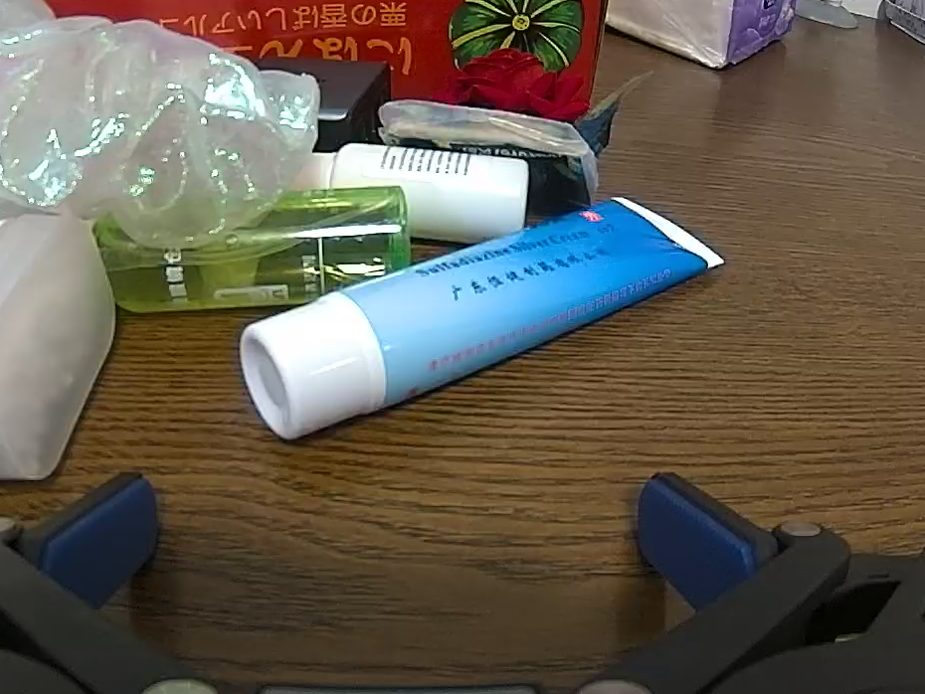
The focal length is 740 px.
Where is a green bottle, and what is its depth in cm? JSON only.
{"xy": [262, 259], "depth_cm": 18.9}
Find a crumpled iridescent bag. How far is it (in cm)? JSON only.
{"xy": [73, 119], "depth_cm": 15.1}
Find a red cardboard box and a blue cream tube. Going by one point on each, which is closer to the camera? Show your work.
Red cardboard box: pixel (301, 10), depth ≈ 27.9 cm
Blue cream tube: pixel (461, 308), depth ≈ 17.4 cm
Compare the depths: 17.4 < 27.9
Closer to the camera: blue cream tube
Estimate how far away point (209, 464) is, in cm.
16.4
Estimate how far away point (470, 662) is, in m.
0.126
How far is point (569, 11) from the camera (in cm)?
29.0
